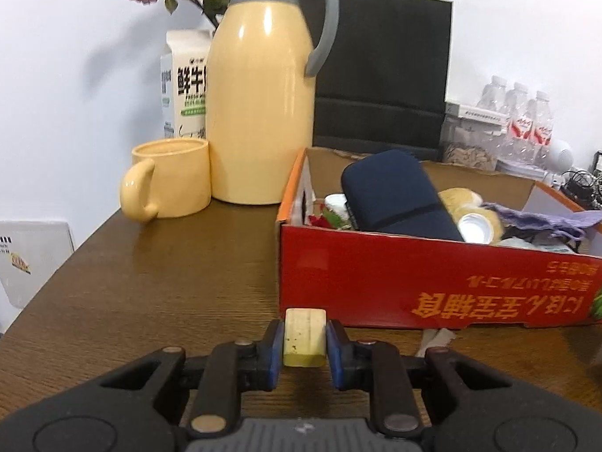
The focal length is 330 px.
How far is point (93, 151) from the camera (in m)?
0.601
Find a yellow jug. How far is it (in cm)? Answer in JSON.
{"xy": [265, 64], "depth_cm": 32.3}
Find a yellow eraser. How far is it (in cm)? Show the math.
Position in the image: (304, 325)
Endpoints: (304, 367), (305, 308)
Span in pixels = sqrt((305 - 304)^2 + (367 - 308)^2) = 59 px
Real span ≈ 2.5 cm
Distance from the camera = focal length * real span / span in pixels = 330 * 2.5 / 59 = 14.0 cm
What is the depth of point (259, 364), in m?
0.093
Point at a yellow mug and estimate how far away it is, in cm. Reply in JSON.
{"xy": [167, 181], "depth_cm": 33.6}
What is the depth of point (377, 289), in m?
0.195
